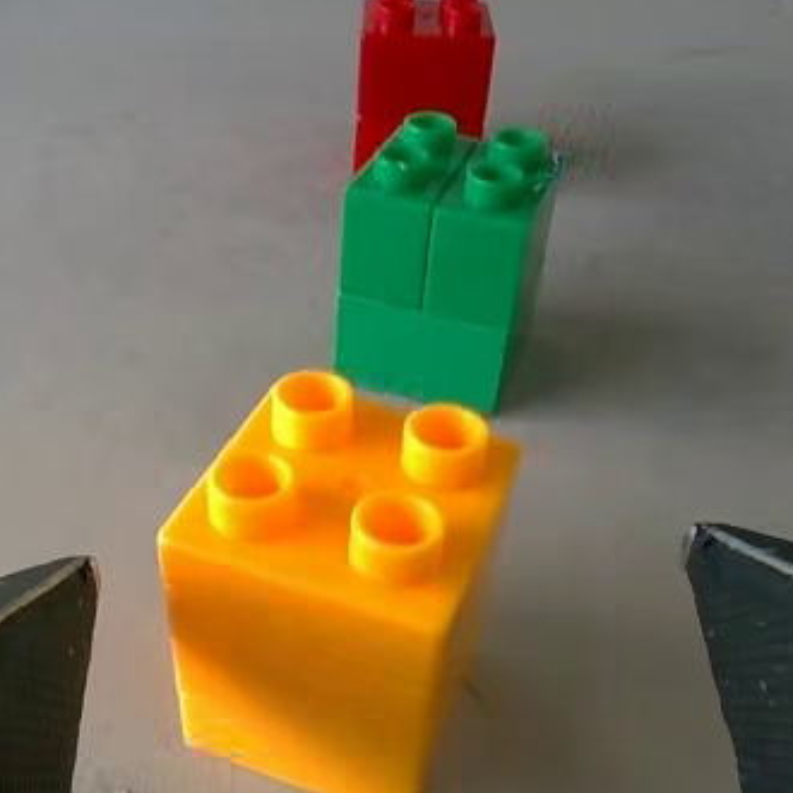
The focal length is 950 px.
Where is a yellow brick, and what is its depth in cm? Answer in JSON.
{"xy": [320, 628], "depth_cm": 9.8}
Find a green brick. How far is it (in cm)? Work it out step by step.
Pixel: (395, 191)
Opposite edges: (346, 187), (430, 216)
Span in pixels = sqrt((430 - 346)^2 + (216 - 187)^2) = 89 px
Actual span ≈ 1.5 cm
Distance from the camera = focal length * actual span / span in pixels = 950 * 1.5 / 89 = 16.0 cm
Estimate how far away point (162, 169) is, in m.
0.253
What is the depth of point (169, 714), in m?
0.127
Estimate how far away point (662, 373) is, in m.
0.186
